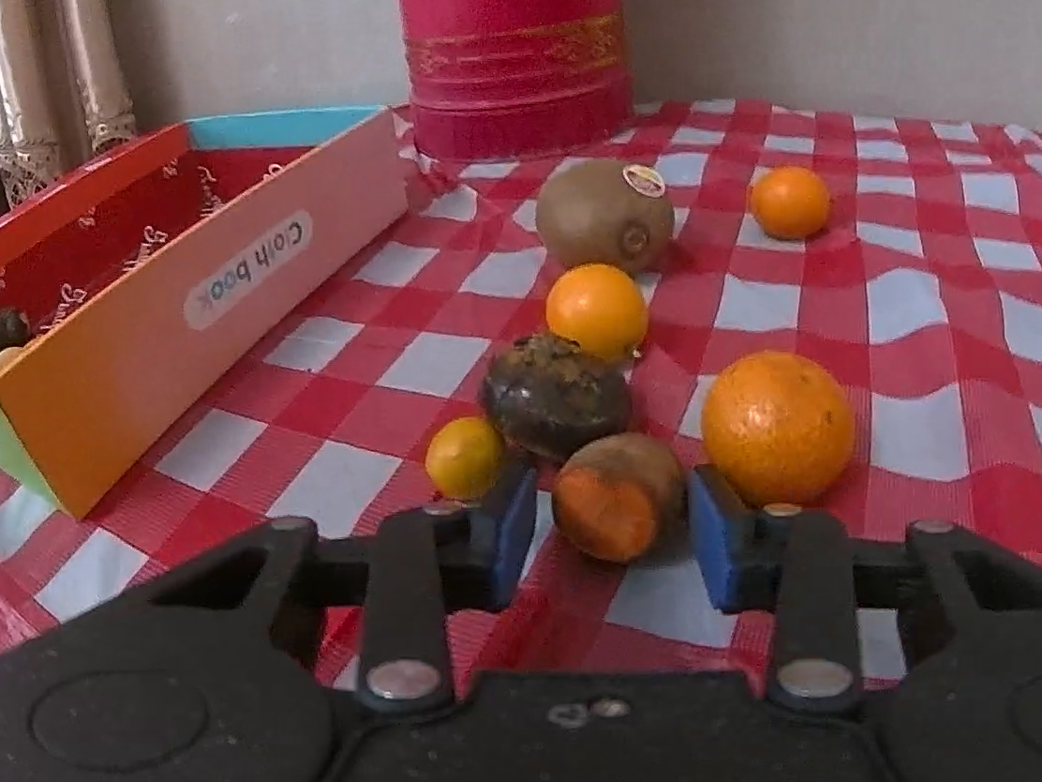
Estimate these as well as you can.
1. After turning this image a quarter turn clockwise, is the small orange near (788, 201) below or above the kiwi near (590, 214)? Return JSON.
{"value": "below"}
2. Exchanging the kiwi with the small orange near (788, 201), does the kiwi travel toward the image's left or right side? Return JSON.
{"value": "right"}
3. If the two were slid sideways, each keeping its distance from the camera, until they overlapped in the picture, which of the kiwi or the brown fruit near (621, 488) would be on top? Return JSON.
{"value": "the brown fruit"}
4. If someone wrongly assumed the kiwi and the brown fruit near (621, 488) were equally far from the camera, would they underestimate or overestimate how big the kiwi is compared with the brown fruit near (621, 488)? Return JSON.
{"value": "underestimate"}
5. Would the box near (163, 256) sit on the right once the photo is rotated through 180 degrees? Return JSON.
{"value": "yes"}
